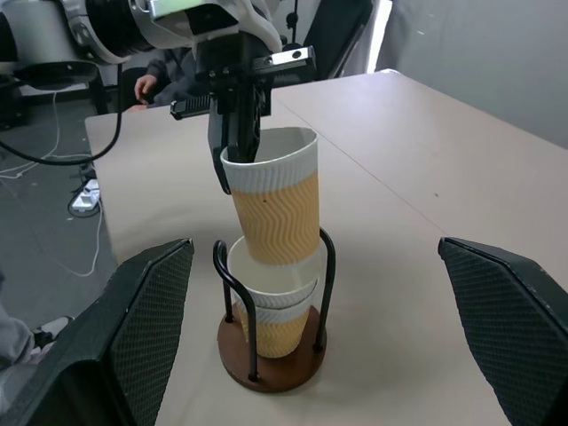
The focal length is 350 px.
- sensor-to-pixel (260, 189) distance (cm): 21
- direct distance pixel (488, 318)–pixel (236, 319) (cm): 28
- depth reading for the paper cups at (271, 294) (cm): 24
